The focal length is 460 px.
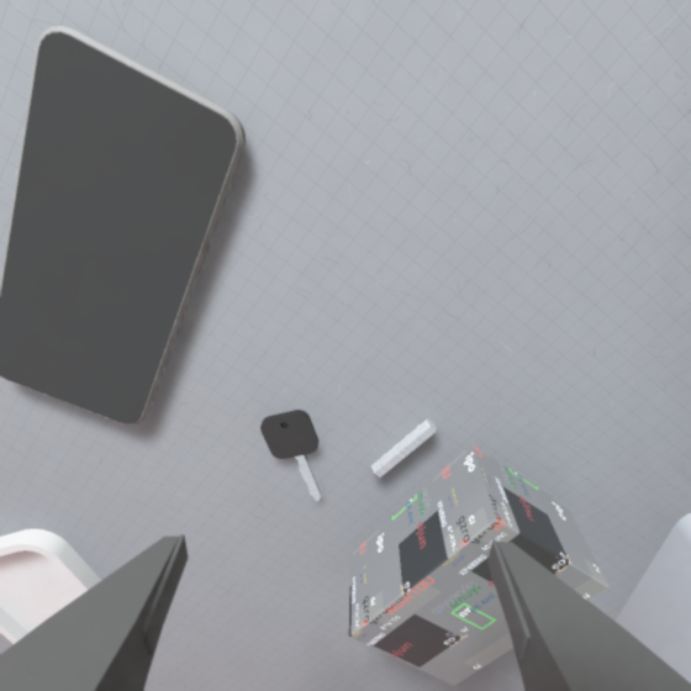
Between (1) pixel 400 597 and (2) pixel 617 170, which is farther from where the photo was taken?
(1) pixel 400 597

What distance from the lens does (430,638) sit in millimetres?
236

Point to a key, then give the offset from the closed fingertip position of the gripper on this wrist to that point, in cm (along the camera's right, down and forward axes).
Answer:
(293, 442), offset (-2.5, -0.8, 10.8)

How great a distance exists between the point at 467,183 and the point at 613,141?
56 millimetres

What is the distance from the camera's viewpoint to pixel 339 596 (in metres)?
0.301

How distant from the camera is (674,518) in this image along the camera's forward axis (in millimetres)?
262

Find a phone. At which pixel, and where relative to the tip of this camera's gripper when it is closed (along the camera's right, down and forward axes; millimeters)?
[107, 223], offset (-94, -107, 54)

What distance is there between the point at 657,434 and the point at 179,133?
0.261 m

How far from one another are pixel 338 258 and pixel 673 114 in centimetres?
13.6

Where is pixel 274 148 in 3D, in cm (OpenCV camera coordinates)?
(-2.8, -7.6, 17.9)

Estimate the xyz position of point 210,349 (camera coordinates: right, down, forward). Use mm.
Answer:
(-64, 2, 220)

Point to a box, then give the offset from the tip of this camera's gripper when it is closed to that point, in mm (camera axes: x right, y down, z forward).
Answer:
[444, 570], offset (48, 45, 80)

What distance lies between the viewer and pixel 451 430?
9.37 inches

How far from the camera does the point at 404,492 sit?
259 millimetres

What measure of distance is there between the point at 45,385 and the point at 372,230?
172 millimetres

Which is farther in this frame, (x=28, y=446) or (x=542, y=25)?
(x=28, y=446)

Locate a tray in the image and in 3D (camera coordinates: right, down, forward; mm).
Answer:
(37, 580), at (-197, 151, 296)

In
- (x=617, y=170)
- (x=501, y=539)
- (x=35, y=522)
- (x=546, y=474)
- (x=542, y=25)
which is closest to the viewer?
(x=542, y=25)

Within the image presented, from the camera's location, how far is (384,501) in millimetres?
262

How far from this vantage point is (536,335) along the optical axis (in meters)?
0.213

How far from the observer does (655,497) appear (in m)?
0.255
